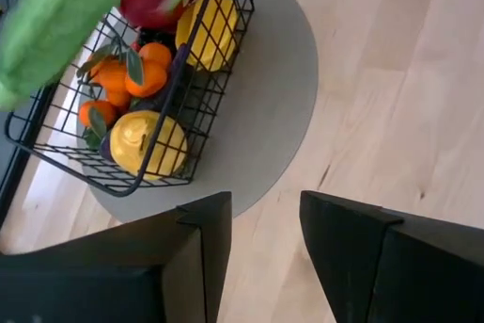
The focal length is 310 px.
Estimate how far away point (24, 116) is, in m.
0.557
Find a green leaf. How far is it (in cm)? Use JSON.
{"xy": [133, 59], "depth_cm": 31.0}
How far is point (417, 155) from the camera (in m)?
0.294
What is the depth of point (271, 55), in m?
0.385
